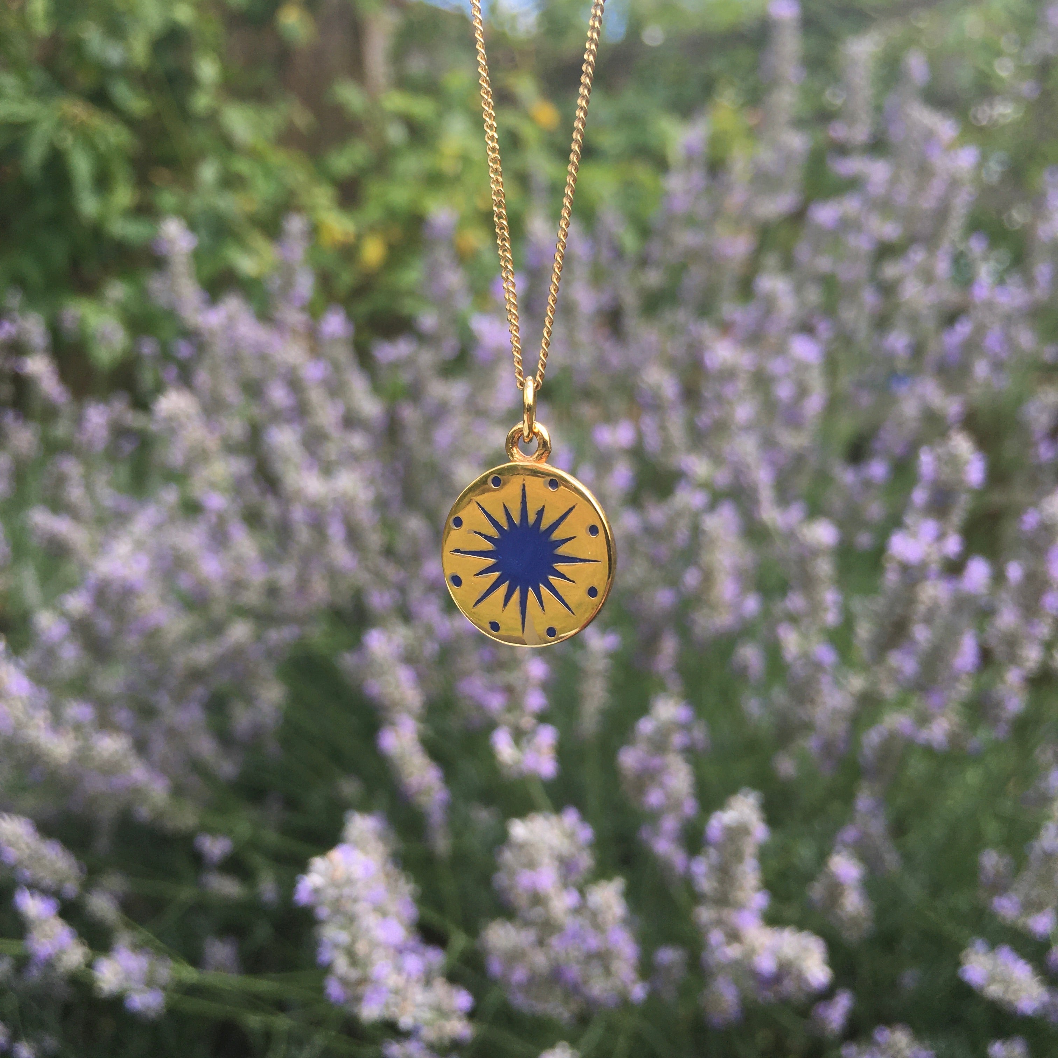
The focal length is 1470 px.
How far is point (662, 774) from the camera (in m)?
0.16
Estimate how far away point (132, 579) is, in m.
0.17
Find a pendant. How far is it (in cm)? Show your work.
Pixel: (528, 548)
Opposite edges: (526, 381), (534, 646)
Size in pixels = √((534 − 526)² + (646 − 381)²) = 265 px
Real size ≈ 2.3 cm
Distance = focal length × real size ÷ size in pixels = 1470 × 2.3 ÷ 265 = 12.8 cm
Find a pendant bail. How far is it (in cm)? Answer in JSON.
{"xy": [529, 409], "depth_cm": 13.1}
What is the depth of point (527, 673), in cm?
15.6
